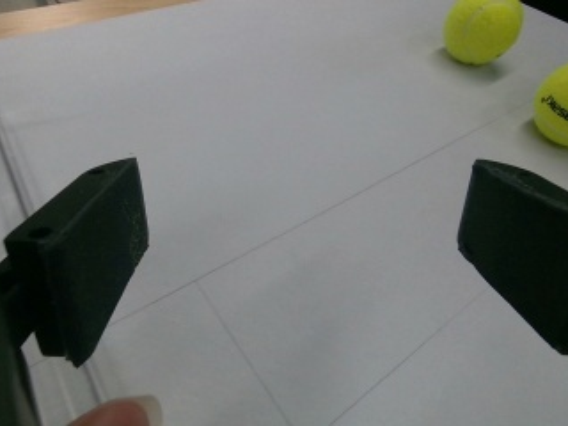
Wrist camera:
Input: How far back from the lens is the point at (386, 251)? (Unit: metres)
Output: 0.223 metres.
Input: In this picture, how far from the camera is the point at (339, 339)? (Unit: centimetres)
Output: Maybe 18.5 centimetres.
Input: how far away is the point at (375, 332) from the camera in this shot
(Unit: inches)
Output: 7.5 inches from the camera.
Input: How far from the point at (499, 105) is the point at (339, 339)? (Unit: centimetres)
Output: approx 27.5 centimetres
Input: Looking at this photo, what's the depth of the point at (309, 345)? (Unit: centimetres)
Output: 18.2 centimetres.
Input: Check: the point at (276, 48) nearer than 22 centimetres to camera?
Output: no
